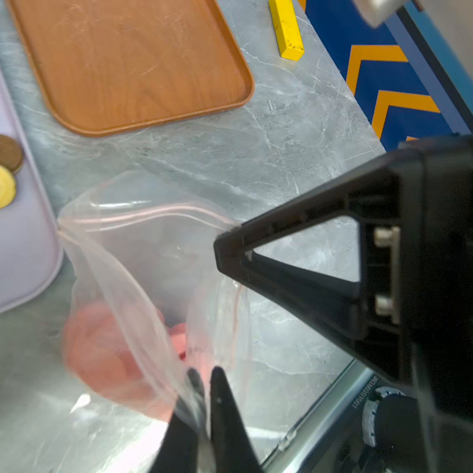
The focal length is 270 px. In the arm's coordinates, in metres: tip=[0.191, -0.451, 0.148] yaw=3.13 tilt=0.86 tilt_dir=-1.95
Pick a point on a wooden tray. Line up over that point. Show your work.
Wooden tray: at (135, 64)
Spot straight below the gripper: (143, 350)
Gap right in the image ≈ -0.028 m
Gap up in the image ≈ 0.254 m
Image right, in the arm's axes = (cos(yaw), sin(yaw)) = (cos(3.13), sin(3.13)) = (-1.000, 0.012)
Image up, in the arm's axes = (-sin(yaw), cos(yaw)) = (-0.012, -1.000)
Move = gap right · image right + gap up · image up = -0.028 · (-1.000, 0.012) + 0.254 · (-0.012, -1.000) = (0.025, -0.254) m
Goal = tip + move = (0.191, -0.451) + (0.025, -0.254) = (0.216, -0.705) m
Length of the move = √(0.025² + (-0.254)²) = 0.255 m
Lined up before the move (within 0.02 m)? 0.255 ≥ 0.02, so no
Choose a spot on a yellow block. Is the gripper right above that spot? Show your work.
Yellow block: at (287, 46)
Spot straight below the gripper: (143, 350)
Gap right in the image ≈ 0.158 m
Gap up in the image ≈ 0.343 m
Image right, in the arm's axes = (cos(yaw), sin(yaw)) = (cos(3.13), sin(3.13)) = (-1.000, 0.012)
Image up, in the arm's axes = (-sin(yaw), cos(yaw)) = (-0.012, -1.000)
Move = gap right · image right + gap up · image up = 0.158 · (-1.000, 0.012) + 0.343 · (-0.012, -1.000) = (-0.162, -0.341) m
Goal = tip + move = (0.191, -0.451) + (-0.162, -0.341) = (0.029, -0.792) m
Length of the move = √((-0.162)² + (-0.341)²) = 0.378 m
Lined up (within 0.02 m)? 0.378 ≥ 0.02, so no
